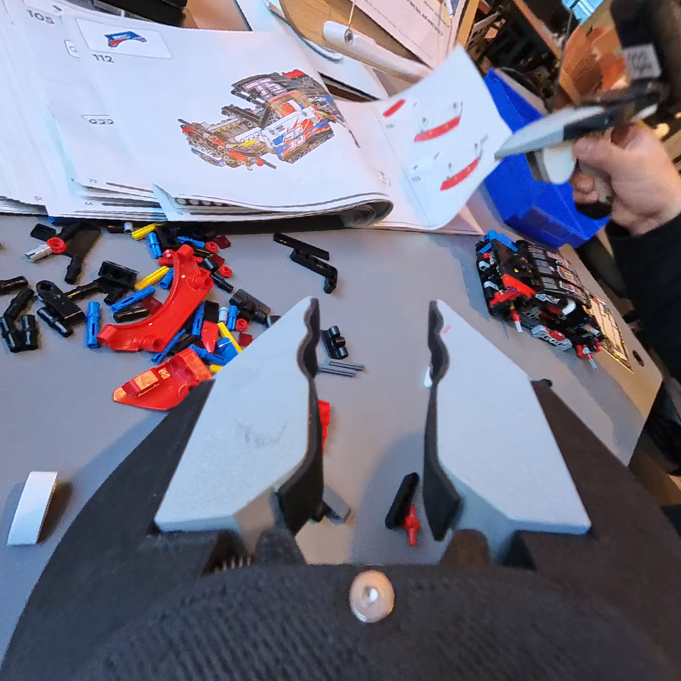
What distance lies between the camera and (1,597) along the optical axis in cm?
14.2

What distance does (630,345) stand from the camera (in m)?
0.653

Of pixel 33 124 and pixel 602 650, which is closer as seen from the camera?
pixel 602 650

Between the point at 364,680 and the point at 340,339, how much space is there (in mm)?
231

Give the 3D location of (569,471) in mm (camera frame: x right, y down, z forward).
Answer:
(44, 25, 67)

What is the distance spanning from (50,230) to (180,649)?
226mm

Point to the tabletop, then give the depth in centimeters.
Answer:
[392, 268], 36.0 centimeters

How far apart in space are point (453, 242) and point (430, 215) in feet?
0.176

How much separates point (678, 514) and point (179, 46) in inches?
24.29

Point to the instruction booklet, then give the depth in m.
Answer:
[229,125], 0.292 m

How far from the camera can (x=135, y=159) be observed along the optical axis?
24.4 centimetres

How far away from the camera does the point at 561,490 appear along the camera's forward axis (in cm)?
6.4

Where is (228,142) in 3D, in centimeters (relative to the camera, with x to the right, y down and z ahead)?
(-8.0, -14.8, 28.6)

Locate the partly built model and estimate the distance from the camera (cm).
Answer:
(541, 297), 39.1 cm

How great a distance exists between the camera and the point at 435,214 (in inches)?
16.65

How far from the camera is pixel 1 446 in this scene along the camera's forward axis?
161 mm

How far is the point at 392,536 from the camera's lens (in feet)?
0.737

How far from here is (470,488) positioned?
6.6 centimetres
